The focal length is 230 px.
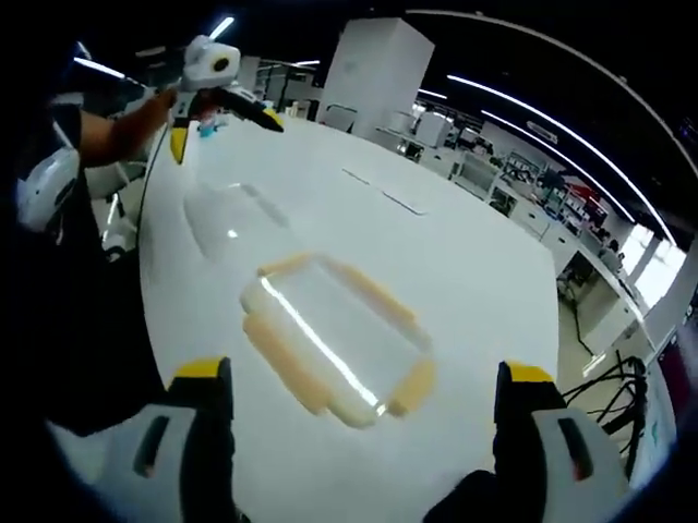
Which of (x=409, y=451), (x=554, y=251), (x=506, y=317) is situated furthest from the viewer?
(x=554, y=251)

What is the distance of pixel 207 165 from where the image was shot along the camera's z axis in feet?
1.619

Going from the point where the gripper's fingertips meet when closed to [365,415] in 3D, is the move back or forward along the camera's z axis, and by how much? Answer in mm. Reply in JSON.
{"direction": "forward", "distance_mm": 49}

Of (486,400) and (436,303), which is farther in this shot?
(436,303)

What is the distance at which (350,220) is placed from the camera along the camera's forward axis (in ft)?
1.432

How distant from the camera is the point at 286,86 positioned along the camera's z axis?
4282mm

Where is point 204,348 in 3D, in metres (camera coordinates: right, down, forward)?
(-0.153, 0.081, 0.176)

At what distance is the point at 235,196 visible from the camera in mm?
398

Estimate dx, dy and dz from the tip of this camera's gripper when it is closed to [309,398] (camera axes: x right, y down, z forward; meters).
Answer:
(-0.057, 0.062, 0.048)

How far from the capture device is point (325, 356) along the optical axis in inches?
8.41

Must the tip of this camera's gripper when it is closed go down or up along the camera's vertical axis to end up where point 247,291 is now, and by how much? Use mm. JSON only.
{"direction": "up", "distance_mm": 25}

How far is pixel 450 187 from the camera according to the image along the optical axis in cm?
93.1

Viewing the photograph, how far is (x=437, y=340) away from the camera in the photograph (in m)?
0.267

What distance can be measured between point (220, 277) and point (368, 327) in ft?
0.624

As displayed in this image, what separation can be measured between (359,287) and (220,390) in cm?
23.8

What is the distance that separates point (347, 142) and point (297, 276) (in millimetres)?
1045

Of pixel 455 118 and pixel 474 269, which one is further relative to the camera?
pixel 455 118

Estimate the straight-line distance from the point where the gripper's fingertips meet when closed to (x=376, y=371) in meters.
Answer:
0.103

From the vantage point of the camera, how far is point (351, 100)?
2.660m

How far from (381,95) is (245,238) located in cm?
324.6

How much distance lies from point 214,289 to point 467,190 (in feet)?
8.045

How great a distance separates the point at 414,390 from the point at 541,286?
0.525m

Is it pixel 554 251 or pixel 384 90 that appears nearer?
pixel 554 251

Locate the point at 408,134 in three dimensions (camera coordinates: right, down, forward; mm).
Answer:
(595, -1644, 2516)

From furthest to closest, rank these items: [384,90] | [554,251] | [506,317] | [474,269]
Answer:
[384,90]
[554,251]
[474,269]
[506,317]

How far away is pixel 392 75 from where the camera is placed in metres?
2.395

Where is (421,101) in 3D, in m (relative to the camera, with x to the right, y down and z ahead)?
(1.696, -4.595, 5.108)
